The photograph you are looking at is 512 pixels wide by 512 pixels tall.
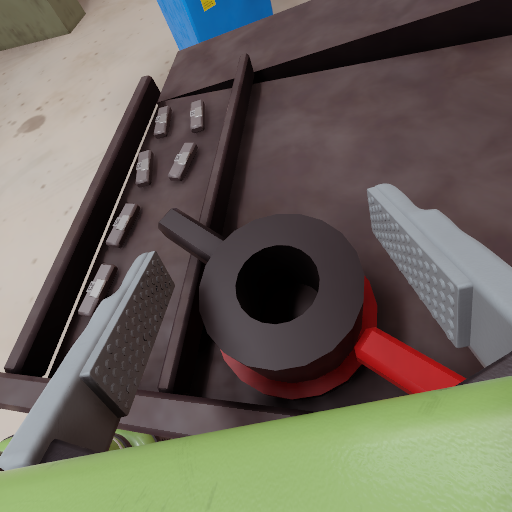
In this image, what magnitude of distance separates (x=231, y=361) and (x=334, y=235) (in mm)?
95

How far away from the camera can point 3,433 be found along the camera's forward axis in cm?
115.1

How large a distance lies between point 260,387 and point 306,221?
3.76 inches

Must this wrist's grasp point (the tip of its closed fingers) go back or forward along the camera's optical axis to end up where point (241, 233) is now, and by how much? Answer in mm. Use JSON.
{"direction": "forward", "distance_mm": 30}

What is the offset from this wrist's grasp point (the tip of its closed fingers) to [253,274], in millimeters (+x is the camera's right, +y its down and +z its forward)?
(-4, 18, 33)

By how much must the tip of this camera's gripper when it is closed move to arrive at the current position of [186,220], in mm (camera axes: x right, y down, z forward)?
(-47, -15, 50)

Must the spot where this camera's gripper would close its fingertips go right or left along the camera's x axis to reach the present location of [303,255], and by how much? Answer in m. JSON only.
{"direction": "right", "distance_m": 0.022}

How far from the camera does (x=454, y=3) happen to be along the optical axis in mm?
266

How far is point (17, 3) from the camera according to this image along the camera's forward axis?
9.362ft

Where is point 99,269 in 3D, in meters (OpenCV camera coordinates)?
(-0.126, 0.011, 0.250)

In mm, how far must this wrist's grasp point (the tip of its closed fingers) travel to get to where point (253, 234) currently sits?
28

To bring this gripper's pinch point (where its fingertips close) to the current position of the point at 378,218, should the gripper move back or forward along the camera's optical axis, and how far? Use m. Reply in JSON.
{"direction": "back", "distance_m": 0.021}

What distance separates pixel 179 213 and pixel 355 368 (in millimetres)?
138

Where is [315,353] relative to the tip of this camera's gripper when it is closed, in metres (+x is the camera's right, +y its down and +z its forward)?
(0.023, 0.049, -0.012)

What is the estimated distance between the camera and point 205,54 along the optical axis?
396 mm

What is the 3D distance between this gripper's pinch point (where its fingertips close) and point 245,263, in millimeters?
25

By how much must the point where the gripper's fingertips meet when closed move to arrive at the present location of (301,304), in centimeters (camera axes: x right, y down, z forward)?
(2.6, 3.8, 5.3)

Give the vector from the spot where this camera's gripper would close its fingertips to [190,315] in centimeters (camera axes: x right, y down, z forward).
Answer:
(-4.3, 4.4, 4.5)

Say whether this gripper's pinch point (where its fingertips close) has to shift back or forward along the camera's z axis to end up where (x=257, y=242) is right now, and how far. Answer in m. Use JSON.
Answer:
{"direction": "forward", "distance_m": 0.024}

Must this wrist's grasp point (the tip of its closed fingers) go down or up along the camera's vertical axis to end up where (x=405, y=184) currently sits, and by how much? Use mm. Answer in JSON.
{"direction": "up", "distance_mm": 43}
